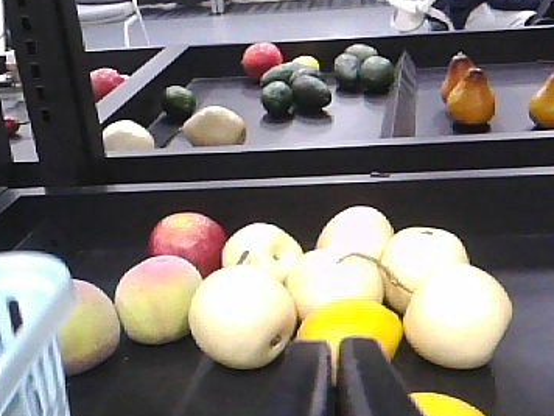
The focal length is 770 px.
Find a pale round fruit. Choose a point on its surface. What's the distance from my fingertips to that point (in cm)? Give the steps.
Where the fingertips would meet: at (330, 398), depth ≈ 12.0 cm
Pale round fruit: at (458, 317), depth ≈ 57.4 cm
Ahead = object depth - fingertip depth = 57.4 - 12.0 = 45.4 cm
Right of the fingertips ≈ 9.6 cm
Down from the fingertips ≈ 5.3 cm
Straight-line distance = √(ahead² + right² + down²) = √(45.4² + 9.6² + 5.3²) = 46.7 cm
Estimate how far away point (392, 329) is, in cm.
59.2
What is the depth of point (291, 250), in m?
0.70
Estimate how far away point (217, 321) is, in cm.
59.7
